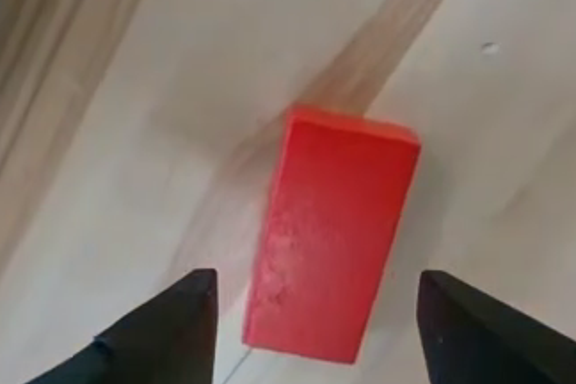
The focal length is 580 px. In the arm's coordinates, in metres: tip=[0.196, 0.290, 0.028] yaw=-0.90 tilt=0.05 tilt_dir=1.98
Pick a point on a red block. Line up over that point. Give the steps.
Red block: pixel (349, 157)
Spot straight below the gripper: (325, 245)
Error right in the picture ≈ 0.005 m
Error up in the picture ≈ 0.021 m
Picture right, in the arm's axes = (cos(yaw), sin(yaw)) = (cos(-0.90), sin(-0.90)) = (0.622, -0.783)
Picture up, in the arm's axes = (-sin(yaw), cos(yaw)) = (0.783, 0.622)
Move = error right × picture right + error up × picture up = 0.005 × (0.622, -0.783) + 0.021 × (0.783, 0.622) = (0.020, 0.009) m
Goal = tip + move = (0.196, 0.290) + (0.020, 0.009) = (0.216, 0.299) m
Distance to move = √(0.020² + 0.009²) = 0.022 m
Lined up to begin with (within 0.02 m)? 0.022 ≥ 0.02, so no
